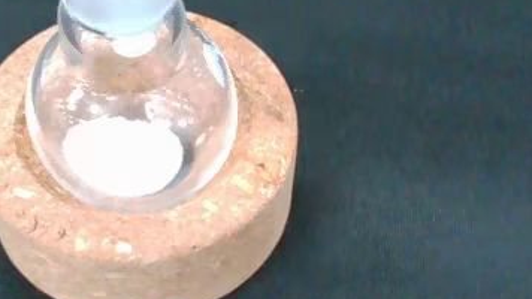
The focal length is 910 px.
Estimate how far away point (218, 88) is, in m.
0.217
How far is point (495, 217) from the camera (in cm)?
24.4
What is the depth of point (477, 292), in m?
0.231
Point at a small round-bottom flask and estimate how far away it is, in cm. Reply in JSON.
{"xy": [129, 99], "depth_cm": 20.2}
